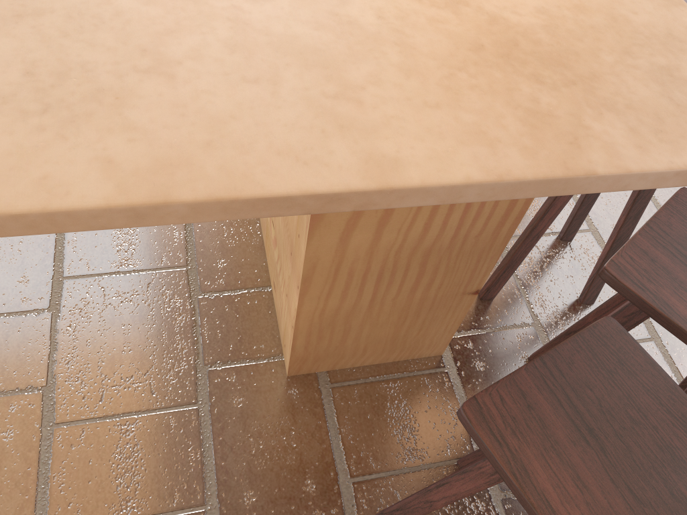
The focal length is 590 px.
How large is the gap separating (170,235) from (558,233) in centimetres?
154

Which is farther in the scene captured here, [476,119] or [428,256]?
[428,256]

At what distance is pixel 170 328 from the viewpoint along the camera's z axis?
1950 mm

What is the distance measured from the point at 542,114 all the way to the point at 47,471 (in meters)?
1.57

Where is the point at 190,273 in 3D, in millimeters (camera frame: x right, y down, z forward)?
(-536, 55, 2090)

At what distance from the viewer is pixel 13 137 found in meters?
0.68

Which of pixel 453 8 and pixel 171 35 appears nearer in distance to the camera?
pixel 171 35

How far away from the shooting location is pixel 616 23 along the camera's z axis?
1024mm

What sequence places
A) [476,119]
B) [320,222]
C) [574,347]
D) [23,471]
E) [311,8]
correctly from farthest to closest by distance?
1. [23,471]
2. [320,222]
3. [574,347]
4. [311,8]
5. [476,119]

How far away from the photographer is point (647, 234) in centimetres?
130

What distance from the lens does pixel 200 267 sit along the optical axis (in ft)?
6.92

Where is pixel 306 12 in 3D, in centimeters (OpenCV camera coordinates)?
(-6, -38, 91)

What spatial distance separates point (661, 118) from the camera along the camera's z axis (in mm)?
876

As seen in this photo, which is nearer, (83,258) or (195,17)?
(195,17)

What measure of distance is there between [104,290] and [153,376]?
14.6 inches

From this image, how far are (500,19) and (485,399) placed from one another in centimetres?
63

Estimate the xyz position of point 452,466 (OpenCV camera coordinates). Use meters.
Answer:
(0.33, 0.64, 1.81)

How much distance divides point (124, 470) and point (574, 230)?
6.00 feet

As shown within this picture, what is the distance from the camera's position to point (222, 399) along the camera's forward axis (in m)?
1.83

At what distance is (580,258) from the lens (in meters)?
2.39

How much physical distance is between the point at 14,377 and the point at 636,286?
1.71 meters

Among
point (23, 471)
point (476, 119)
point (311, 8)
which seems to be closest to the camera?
point (476, 119)

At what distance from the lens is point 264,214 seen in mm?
702
